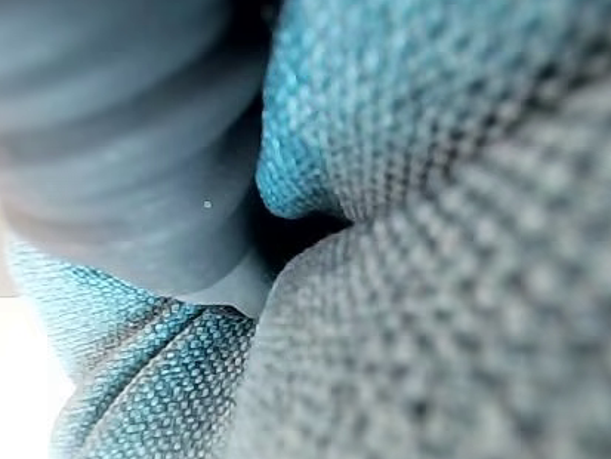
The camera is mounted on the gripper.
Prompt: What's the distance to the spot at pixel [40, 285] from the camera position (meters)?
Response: 0.087 meters

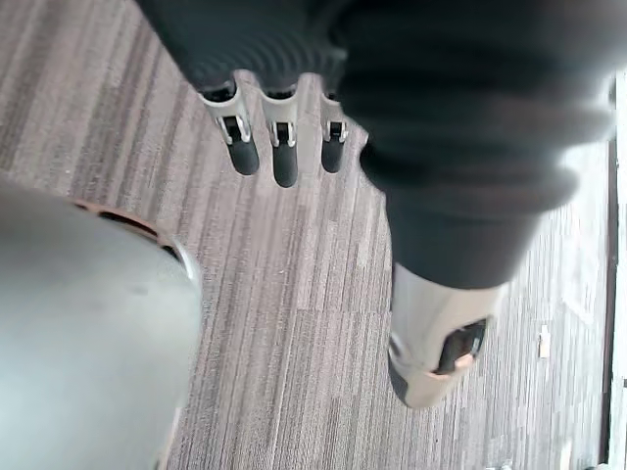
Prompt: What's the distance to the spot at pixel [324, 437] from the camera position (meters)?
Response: 0.683 meters

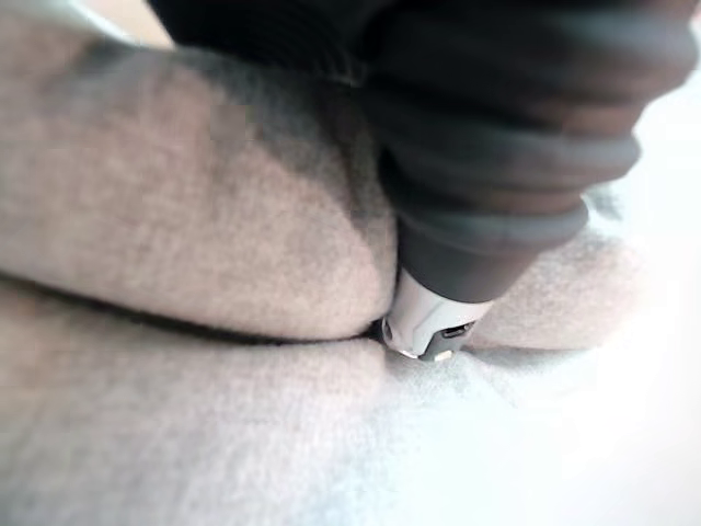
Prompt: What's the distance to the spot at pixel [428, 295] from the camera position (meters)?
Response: 0.070 meters

